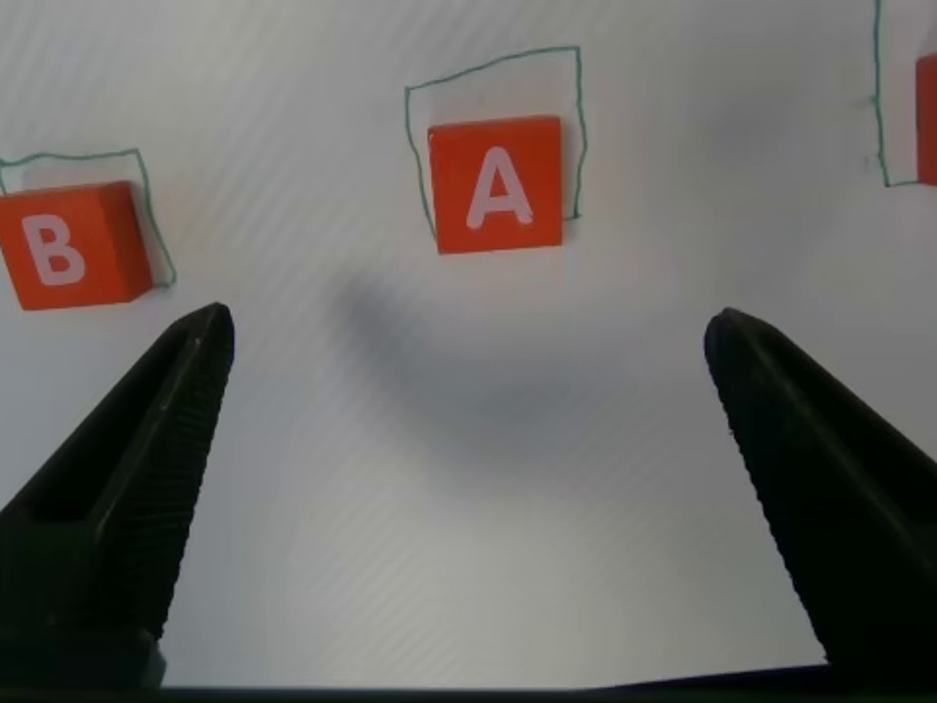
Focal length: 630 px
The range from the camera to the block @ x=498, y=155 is fourteen centimetres.
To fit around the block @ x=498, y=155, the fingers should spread three centimetres.
